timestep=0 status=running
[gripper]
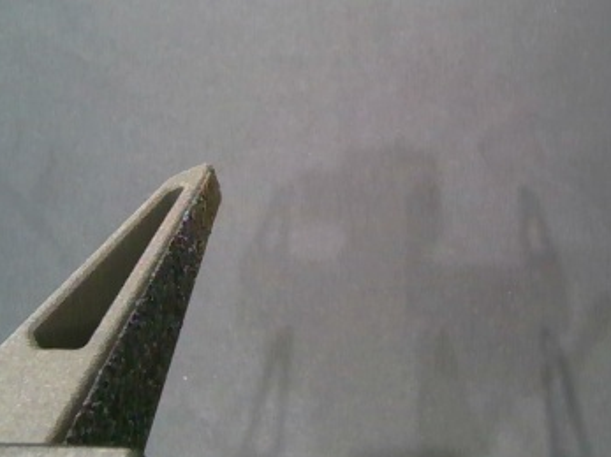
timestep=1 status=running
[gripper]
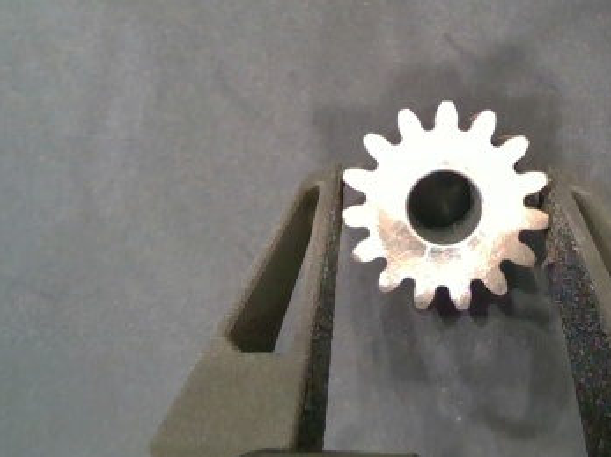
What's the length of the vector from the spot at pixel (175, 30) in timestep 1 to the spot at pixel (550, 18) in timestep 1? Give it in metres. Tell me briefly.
0.094m or so.
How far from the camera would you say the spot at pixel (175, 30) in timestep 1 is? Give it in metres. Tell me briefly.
Roughly 0.150m from the viewpoint.
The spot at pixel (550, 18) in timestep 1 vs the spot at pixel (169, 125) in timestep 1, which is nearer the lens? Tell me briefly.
the spot at pixel (550, 18) in timestep 1
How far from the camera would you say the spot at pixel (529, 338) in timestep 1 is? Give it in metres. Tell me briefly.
I'd estimate 0.146m.
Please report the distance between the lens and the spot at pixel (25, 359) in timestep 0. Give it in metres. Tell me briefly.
The camera is 0.081m from the spot at pixel (25, 359) in timestep 0.
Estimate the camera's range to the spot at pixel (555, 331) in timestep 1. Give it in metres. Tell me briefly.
Around 0.144m.
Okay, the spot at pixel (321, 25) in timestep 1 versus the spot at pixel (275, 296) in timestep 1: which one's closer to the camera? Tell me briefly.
The spot at pixel (275, 296) in timestep 1 sits closer.
